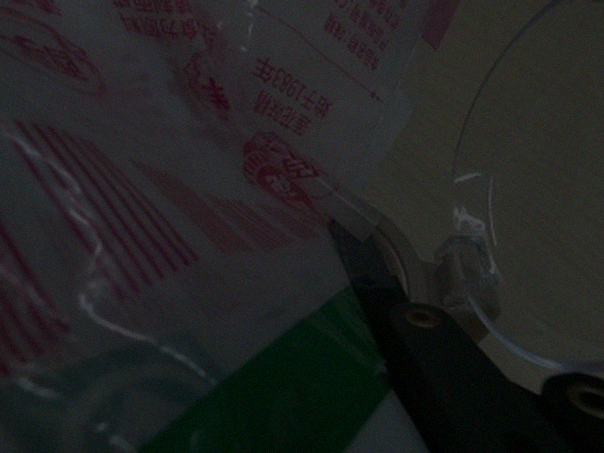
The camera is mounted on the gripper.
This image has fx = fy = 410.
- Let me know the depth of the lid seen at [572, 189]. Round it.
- ~27 centimetres
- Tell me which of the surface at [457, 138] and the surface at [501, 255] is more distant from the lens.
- the surface at [457, 138]
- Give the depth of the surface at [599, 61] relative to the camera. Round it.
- ~35 centimetres
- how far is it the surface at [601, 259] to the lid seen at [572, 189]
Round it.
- ~5 centimetres
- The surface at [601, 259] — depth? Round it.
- ~24 centimetres
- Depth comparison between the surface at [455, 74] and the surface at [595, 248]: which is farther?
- the surface at [455, 74]
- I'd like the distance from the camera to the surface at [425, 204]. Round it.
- ~26 centimetres
